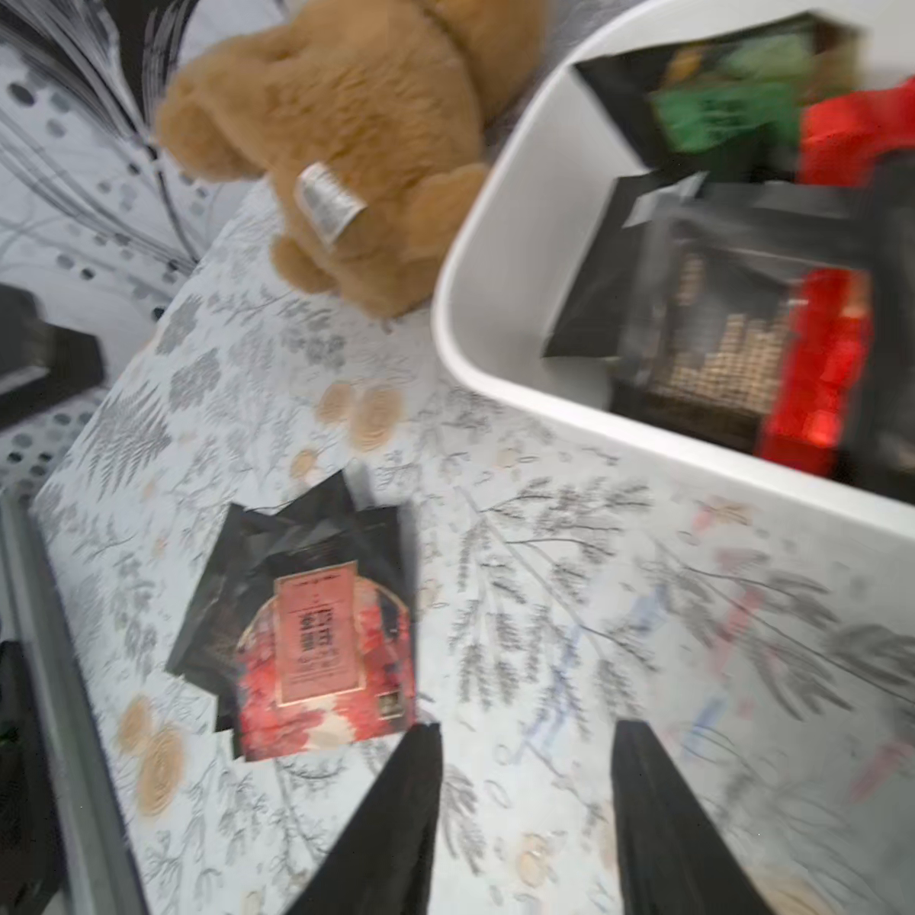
<question>How far should the end effector advance along its axis to be level with the brown teddy bear? Use cm. Tell me briefly.</question>
<answer>It's 18.8 centimetres.</answer>
<question>Is the brown teddy bear located on the left relative to the gripper in this image?</question>
<answer>Yes.</answer>
<question>How far in the gripper's pointing direction does the white storage box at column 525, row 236 lie beyond the fingertips? Use cm. Tell me briefly.</question>
<answer>17.1 centimetres ahead.</answer>
